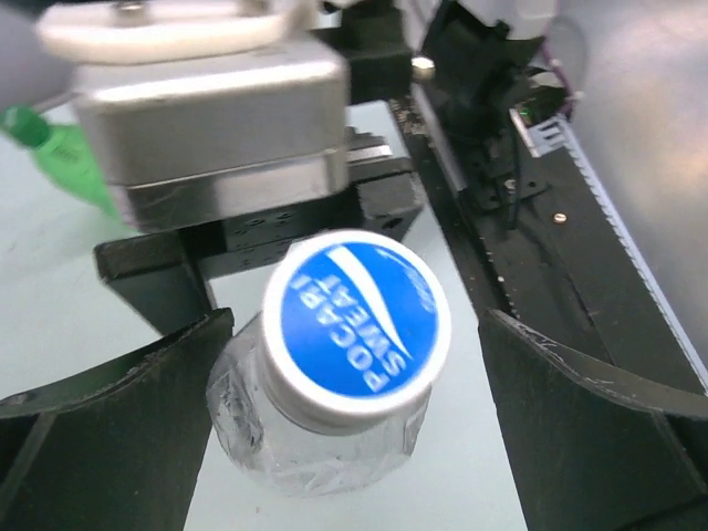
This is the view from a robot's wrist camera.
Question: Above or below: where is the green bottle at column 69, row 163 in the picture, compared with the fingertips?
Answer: above

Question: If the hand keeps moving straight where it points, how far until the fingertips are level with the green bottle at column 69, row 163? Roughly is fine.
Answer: 24 cm

